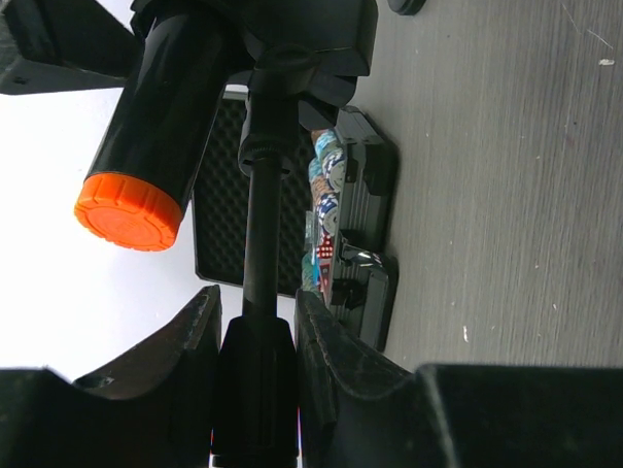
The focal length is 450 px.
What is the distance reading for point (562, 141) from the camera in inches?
8.89

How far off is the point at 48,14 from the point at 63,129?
70.4cm

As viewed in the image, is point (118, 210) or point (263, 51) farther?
point (263, 51)

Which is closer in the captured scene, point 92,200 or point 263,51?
point 92,200

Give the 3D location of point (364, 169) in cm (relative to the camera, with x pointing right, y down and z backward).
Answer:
(5.1, -6.4, -45.0)

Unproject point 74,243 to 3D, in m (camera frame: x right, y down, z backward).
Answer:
(-0.449, 0.018, -0.799)

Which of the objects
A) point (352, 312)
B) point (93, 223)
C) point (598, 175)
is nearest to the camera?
point (93, 223)

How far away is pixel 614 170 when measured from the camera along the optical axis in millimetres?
195

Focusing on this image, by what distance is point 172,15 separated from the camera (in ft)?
0.525

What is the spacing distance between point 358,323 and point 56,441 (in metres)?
0.510

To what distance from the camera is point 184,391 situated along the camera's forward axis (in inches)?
2.67

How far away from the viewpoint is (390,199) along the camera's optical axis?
490mm

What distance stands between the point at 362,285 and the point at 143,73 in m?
0.398

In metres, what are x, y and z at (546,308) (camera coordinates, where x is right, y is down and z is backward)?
(0.117, 0.038, -0.235)

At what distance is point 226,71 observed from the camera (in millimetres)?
164

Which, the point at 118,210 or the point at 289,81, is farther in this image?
the point at 289,81

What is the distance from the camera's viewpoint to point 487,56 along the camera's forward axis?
0.297m

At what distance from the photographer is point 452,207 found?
1.127ft

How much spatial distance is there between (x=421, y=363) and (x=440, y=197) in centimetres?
14.5

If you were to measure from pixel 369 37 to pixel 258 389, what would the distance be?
14.8cm

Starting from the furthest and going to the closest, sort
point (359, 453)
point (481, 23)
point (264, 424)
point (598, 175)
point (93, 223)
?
point (481, 23)
point (598, 175)
point (93, 223)
point (264, 424)
point (359, 453)

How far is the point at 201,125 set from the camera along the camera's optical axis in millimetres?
147
